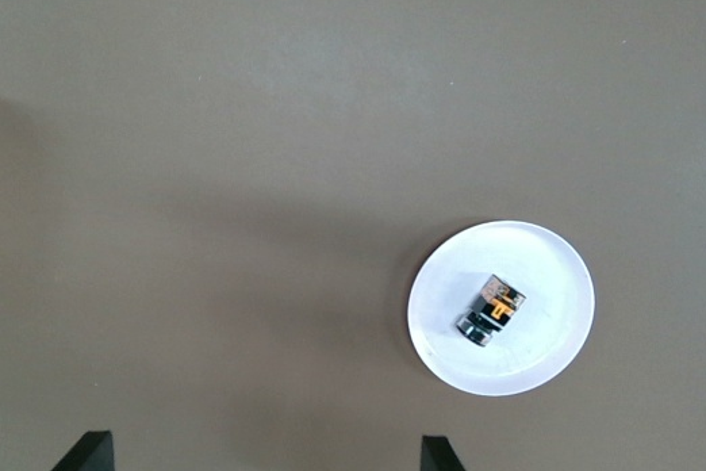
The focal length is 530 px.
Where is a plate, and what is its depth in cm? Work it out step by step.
Pixel: (533, 259)
Opposite edges: (435, 373), (566, 242)
Size in pixels = sqrt((566 - 435)^2 + (373 - 242)^2) = 185 px
Real size ≈ 18.6 cm
Distance from the camera = focal length * real size / size in pixels = 530 * 18.6 / 185 = 53.3 cm
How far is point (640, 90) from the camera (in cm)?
49.1
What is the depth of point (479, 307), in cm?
52.4
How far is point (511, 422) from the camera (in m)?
0.576
